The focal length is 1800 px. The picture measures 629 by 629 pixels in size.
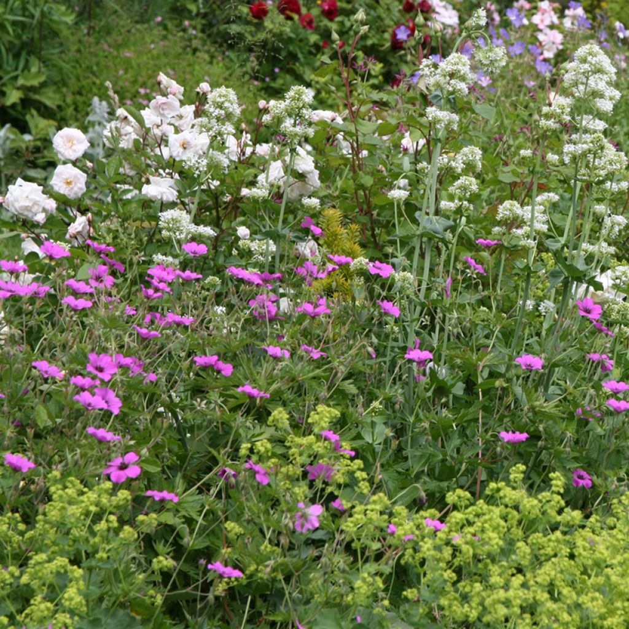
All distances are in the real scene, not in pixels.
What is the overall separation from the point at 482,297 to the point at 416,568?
282cm

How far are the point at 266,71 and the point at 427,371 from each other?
10.2m

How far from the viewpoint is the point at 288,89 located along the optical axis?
1498 centimetres

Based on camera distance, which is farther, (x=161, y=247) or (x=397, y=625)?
(x=161, y=247)

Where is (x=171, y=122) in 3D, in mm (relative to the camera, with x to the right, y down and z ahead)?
(-556, -747, 6988)

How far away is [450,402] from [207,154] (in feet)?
4.05

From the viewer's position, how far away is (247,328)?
5.52 metres

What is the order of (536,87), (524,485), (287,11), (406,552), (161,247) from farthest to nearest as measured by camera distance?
(287,11), (536,87), (161,247), (524,485), (406,552)

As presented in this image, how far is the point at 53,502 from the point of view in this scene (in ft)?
11.2

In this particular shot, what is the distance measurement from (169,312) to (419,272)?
70.5 inches

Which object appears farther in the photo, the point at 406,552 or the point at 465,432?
the point at 465,432

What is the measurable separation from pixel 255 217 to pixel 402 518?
315 centimetres

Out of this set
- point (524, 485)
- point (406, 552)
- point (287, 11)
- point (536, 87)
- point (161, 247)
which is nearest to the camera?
point (406, 552)

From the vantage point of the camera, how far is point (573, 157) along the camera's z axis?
516 centimetres

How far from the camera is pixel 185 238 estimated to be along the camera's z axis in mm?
5645

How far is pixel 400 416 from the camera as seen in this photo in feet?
16.6

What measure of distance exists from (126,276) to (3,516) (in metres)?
2.49

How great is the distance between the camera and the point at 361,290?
5.71m

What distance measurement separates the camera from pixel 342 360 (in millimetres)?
4758

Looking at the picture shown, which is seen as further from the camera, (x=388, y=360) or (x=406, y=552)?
(x=388, y=360)

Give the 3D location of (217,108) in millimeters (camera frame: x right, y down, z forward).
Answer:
(-302, -640, 5574)

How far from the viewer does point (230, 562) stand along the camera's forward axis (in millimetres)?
3926

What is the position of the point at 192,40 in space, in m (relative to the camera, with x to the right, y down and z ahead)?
(-1.05, -2.35, 15.44)
